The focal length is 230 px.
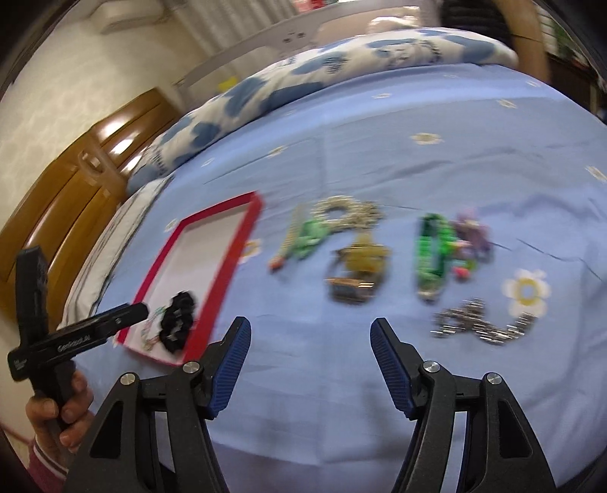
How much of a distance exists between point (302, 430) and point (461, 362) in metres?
0.126

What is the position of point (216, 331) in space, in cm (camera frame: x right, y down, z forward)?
(-10.3, 8.0, 23.9)

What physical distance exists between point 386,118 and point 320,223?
327mm

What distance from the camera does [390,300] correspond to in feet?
0.613

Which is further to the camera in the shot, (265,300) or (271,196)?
(271,196)

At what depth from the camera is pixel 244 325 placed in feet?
0.347

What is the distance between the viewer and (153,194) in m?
0.748

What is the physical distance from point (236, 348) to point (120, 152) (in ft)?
4.923

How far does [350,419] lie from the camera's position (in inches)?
5.31

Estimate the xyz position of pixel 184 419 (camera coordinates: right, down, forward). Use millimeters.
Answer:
(-35, 45, 48)

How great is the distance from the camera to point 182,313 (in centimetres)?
25.6

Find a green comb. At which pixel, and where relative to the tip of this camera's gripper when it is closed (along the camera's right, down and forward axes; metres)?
(303, 239), offset (-0.006, -0.060, 0.134)

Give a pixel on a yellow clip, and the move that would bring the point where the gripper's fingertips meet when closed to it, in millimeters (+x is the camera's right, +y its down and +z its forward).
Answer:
(360, 272), offset (46, -25, 77)

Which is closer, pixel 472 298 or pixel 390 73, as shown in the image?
pixel 472 298

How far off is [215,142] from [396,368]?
103.8cm

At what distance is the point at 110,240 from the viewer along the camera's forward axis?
58.2cm

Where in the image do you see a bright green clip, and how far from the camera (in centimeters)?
(432,254), 18.6 centimeters

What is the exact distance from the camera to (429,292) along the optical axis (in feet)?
0.554

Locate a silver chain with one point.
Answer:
[481, 325]

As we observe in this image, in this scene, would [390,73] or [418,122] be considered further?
[390,73]

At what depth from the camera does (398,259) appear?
209 mm
